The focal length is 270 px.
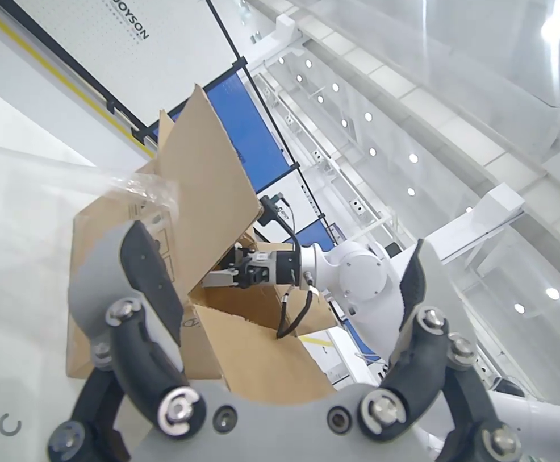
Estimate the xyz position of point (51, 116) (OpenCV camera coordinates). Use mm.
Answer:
(-1327, -663, 1512)

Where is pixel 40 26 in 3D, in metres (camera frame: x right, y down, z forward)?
(-1.588, -1.347, 1.649)

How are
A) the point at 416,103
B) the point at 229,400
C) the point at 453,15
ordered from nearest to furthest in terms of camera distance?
the point at 229,400
the point at 453,15
the point at 416,103

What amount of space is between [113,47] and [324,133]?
6044mm

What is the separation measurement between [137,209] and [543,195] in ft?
17.278

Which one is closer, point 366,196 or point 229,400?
point 229,400

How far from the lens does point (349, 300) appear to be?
0.420 m

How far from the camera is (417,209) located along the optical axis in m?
6.192

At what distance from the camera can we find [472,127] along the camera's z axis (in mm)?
4401

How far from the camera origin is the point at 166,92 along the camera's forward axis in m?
2.284

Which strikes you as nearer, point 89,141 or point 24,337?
point 24,337

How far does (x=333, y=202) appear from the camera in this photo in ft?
22.205

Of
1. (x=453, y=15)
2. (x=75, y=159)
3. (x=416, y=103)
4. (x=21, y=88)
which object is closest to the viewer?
(x=75, y=159)

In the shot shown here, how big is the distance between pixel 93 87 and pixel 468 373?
2.753 meters

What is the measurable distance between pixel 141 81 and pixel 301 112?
5.872 m

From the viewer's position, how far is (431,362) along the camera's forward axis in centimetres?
7.1

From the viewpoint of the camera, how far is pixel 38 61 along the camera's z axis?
5.444 feet

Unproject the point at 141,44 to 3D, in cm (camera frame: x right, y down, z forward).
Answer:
(-103.6, -139.6, 195.2)

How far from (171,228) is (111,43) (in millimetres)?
2355

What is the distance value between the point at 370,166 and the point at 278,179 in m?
4.144

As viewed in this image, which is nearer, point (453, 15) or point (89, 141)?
point (89, 141)

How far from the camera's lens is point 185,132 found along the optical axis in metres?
0.328

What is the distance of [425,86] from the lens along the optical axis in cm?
489.0
